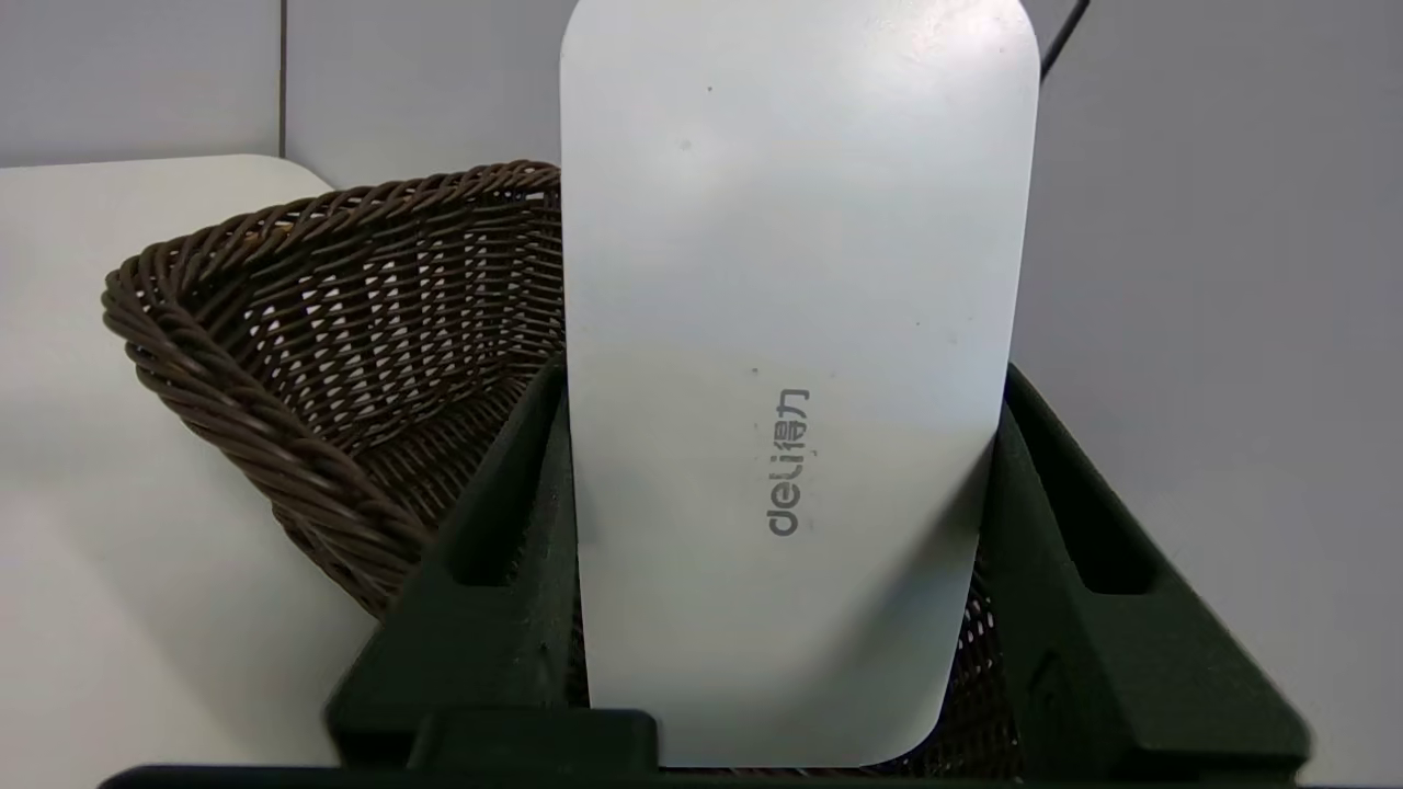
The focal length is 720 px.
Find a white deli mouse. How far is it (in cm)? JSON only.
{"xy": [796, 133], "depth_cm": 9.9}
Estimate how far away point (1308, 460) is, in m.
0.232
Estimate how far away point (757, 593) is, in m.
0.118
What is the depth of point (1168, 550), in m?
0.265
